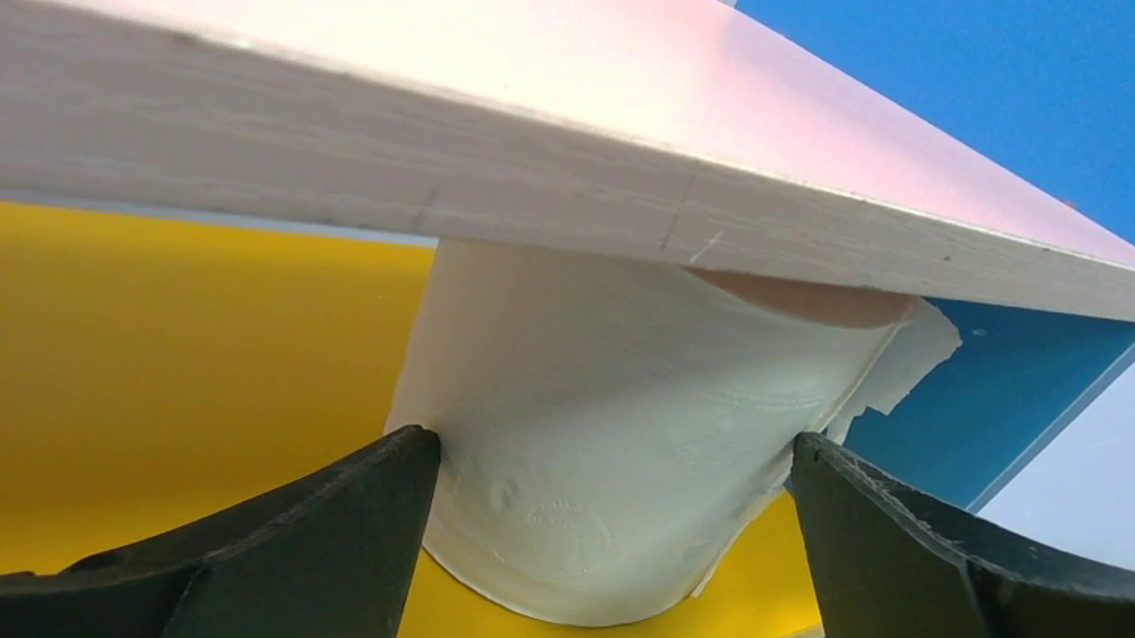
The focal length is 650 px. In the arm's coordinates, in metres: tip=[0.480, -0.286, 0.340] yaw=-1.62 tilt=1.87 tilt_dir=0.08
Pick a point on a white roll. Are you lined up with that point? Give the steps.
White roll: pixel (616, 391)
Spot straight below the gripper: (542, 573)
Offset right in the image ≈ -0.010 m (as if seen from straight overhead; perspective puts the point's pixel right of the landing spot)
Offset up in the image ≈ -0.023 m (as if seen from straight overhead; perspective puts the point's pixel above the landing spot)
Image right, in the arm's axes = (cos(yaw), sin(yaw)) = (cos(-1.62), sin(-1.62)) = (-0.049, -0.999)
Image up, in the arm's axes = (-sin(yaw), cos(yaw)) = (0.999, -0.049)
Move = offset right * image right + offset up * image up = -0.010 * (-0.049, -0.999) + (-0.023) * (0.999, -0.049) = (-0.022, 0.011) m
Target = tip + move = (0.480, -0.286) + (-0.022, 0.011) = (0.458, -0.275) m
Distance to move = sqrt((-0.022)^2 + 0.011^2) = 0.025 m
Lined up (within 0.02 m)? 0.025 >= 0.02, so no
